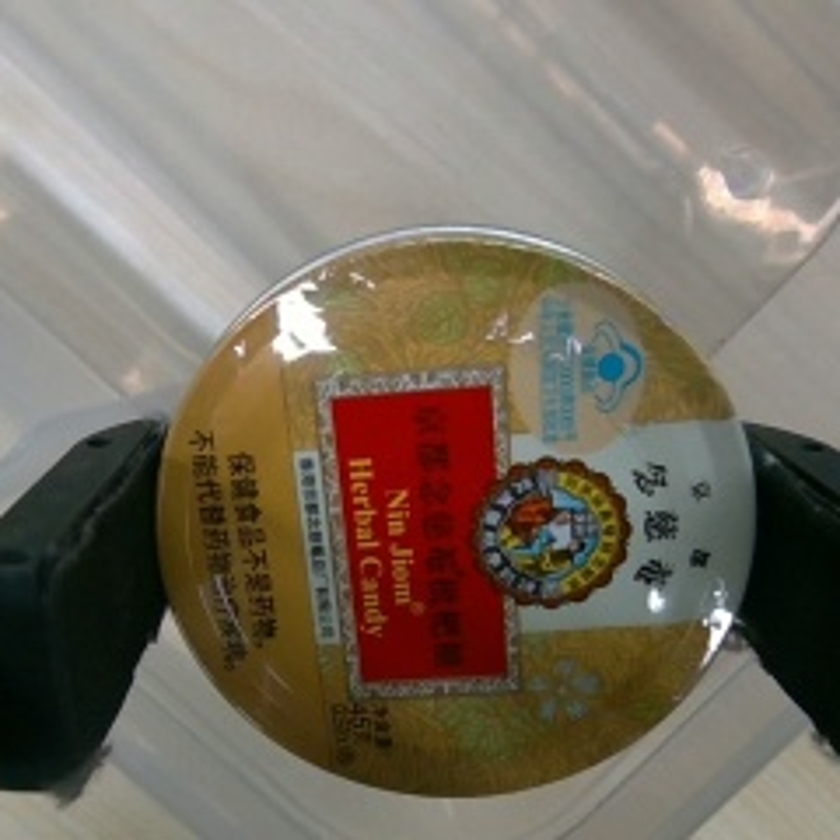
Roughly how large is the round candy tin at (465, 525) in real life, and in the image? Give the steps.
Real size ≈ 5.9 cm
Endpoints: (220, 341), (685, 690)
Size in pixels = √((685 − 220)² + (690 − 341)²) = 581 px
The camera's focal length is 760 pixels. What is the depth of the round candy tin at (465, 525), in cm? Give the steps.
Distance from the camera = focal length × real size ÷ size in pixels = 760 × 5.9 ÷ 581 = 7.7 cm
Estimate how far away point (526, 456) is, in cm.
7.5
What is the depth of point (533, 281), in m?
0.073
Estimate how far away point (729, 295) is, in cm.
19.3
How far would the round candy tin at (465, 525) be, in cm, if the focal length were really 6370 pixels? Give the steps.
Distance from the camera = focal length × real size ÷ size in pixels = 6370 × 5.9 ÷ 581 = 64.7 cm
